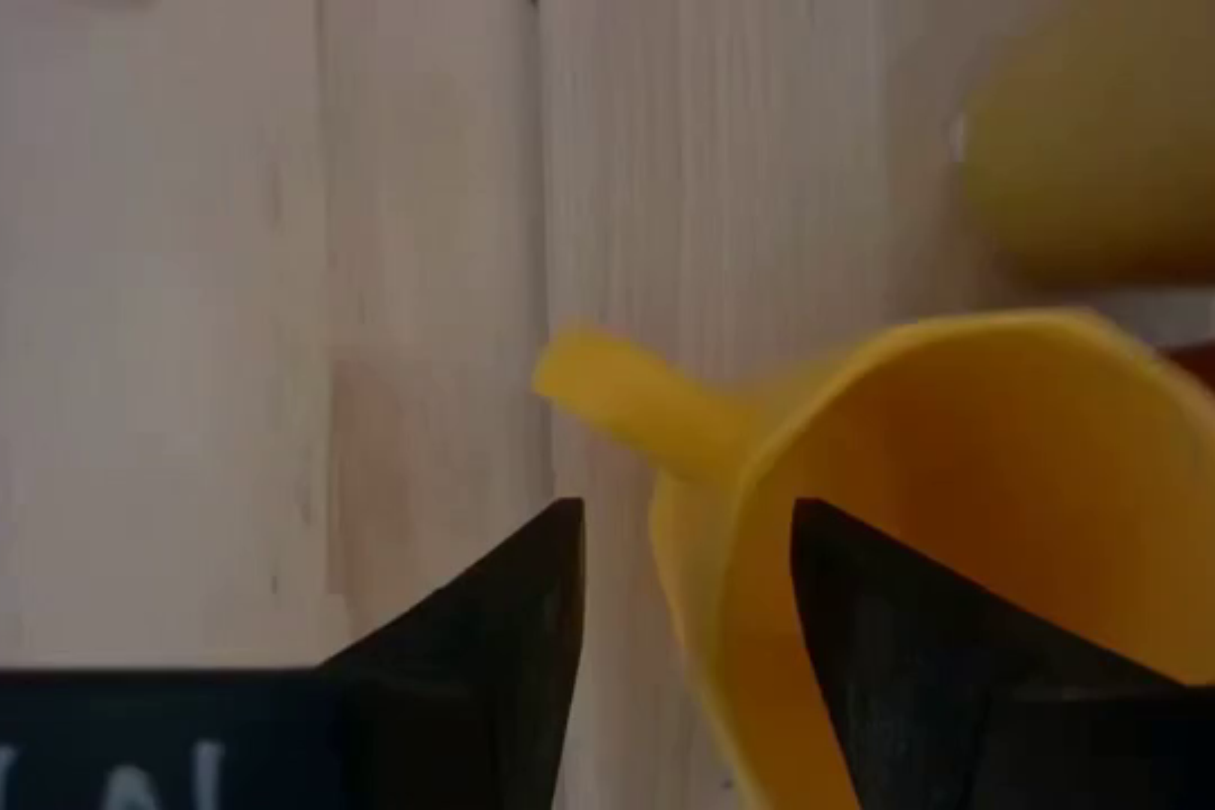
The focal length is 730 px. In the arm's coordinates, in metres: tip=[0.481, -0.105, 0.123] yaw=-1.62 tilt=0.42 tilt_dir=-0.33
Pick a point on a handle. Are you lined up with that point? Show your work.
Handle: pixel (619, 406)
Going straight down, the gripper lands at: (635, 502)
Offset right in the image ≈ -0.012 m
Offset up in the image ≈ 0.019 m
Image right, in the arm's axes = (cos(yaw), sin(yaw)) = (cos(-1.62), sin(-1.62)) = (-0.049, -0.999)
Image up, in the arm's axes = (-sin(yaw), cos(yaw)) = (0.999, -0.049)
Move = offset right · image right + offset up · image up = -0.012 · (-0.049, -0.999) + 0.019 · (0.999, -0.049) = (0.020, 0.011) m
Target = tip + move = (0.481, -0.105) + (0.020, 0.011) = (0.501, -0.094) m
Distance to move = √(0.020² + 0.011²) = 0.023 m
Lined up (within 0.02 m)? 0.023 ≥ 0.02, so no
